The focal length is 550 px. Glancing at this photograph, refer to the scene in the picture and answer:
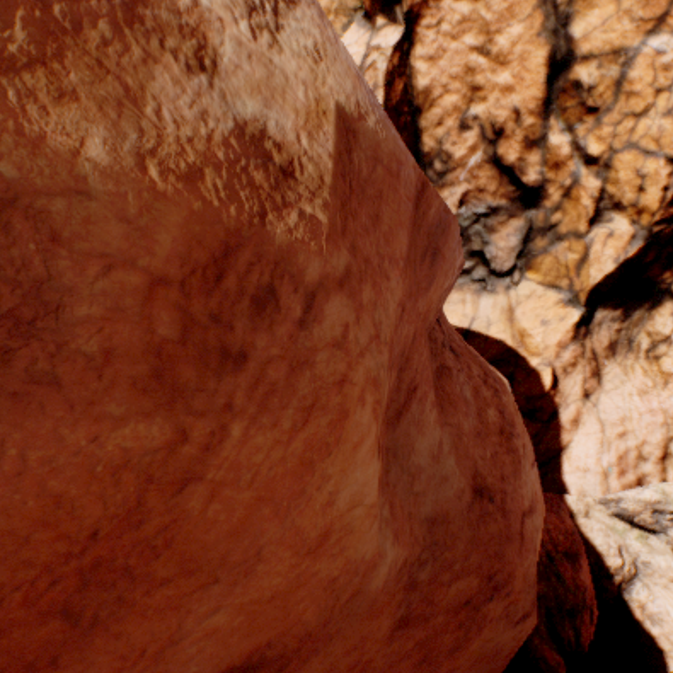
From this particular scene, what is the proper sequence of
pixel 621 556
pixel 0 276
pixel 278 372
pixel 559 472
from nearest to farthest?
1. pixel 0 276
2. pixel 278 372
3. pixel 621 556
4. pixel 559 472

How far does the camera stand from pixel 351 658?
3.97 m

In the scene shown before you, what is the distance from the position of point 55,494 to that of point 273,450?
84cm

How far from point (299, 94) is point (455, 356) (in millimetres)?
4350

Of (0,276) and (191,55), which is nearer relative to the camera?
(0,276)

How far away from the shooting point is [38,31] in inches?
62.7

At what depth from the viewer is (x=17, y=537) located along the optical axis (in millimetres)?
1726

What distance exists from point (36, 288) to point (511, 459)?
5.89m

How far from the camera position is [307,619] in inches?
127

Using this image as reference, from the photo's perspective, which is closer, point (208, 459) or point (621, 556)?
point (208, 459)

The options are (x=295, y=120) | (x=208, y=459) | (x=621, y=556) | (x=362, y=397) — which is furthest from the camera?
(x=621, y=556)

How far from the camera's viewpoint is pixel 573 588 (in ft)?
45.3

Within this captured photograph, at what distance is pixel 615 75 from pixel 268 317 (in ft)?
63.8

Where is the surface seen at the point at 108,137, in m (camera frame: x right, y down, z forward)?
(-0.65, -0.57, 1.69)

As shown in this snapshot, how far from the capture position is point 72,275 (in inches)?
63.8

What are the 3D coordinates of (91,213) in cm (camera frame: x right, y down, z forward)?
(-69, -34, 165)

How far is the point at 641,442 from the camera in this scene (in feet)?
61.8

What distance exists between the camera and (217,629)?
106 inches

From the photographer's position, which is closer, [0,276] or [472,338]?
[0,276]

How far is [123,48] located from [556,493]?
19.4 m

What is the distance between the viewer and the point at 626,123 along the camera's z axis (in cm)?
1746

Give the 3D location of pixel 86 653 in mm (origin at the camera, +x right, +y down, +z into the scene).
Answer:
(-1013, 1299, 2250)

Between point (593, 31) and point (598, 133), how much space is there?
9.94 feet
